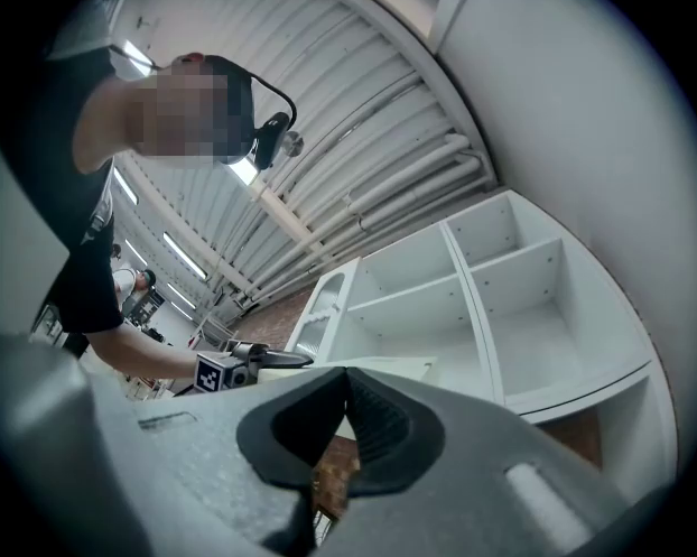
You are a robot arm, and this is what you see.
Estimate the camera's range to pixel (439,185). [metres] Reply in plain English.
From the lens, pixel (439,185) is about 1.06 m away.

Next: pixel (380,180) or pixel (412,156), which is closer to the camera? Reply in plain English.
Of pixel (380,180) and pixel (412,156), the shallower in depth is pixel (412,156).

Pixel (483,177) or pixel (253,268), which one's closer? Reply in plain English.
Of pixel (253,268) and pixel (483,177), the one in front from the camera's view is pixel (483,177).

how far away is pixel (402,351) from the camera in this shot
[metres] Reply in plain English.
Pixel (402,351) sits 0.63 m from the camera.

